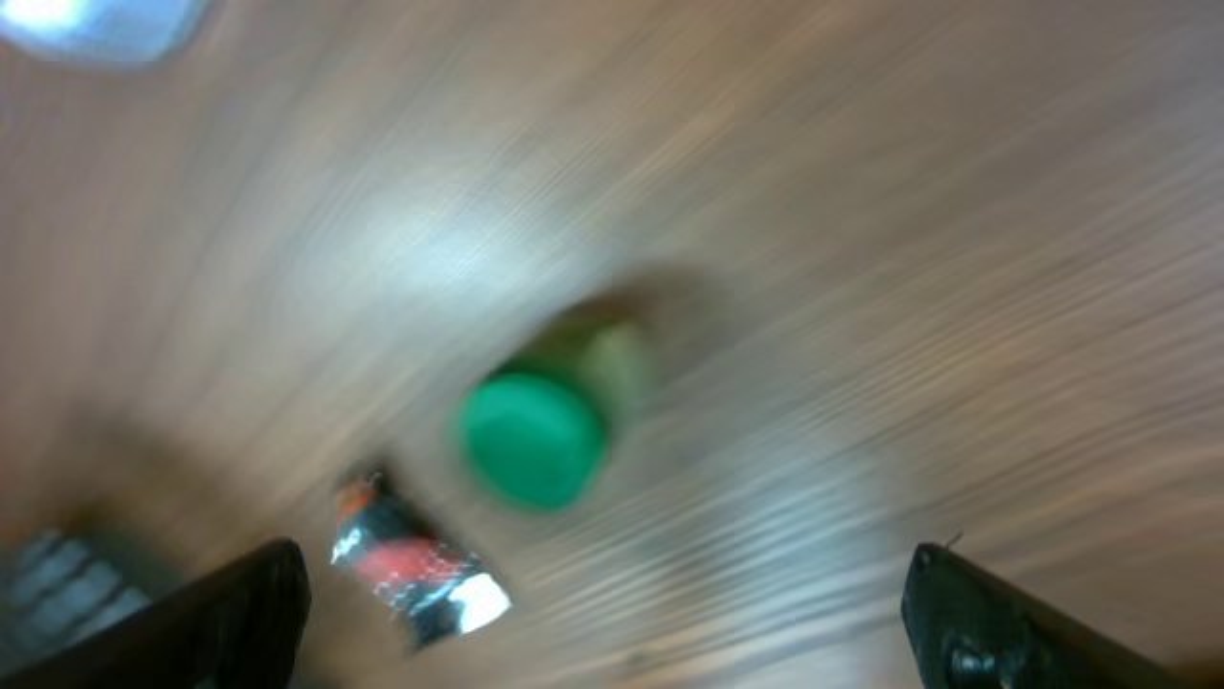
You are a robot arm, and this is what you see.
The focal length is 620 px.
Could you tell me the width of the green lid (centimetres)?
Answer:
about 5.9 cm
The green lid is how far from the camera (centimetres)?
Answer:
about 25.1 cm
